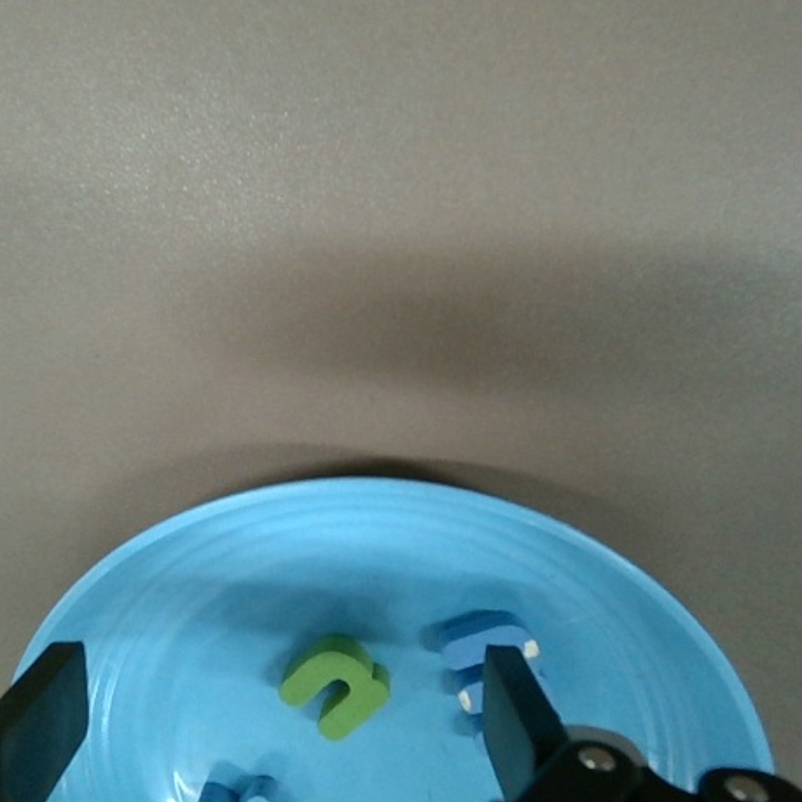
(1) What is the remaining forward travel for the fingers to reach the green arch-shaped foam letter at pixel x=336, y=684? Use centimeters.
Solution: 2.3cm
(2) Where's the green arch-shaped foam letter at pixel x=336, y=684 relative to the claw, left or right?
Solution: Right
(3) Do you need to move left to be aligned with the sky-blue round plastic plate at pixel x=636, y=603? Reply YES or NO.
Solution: NO
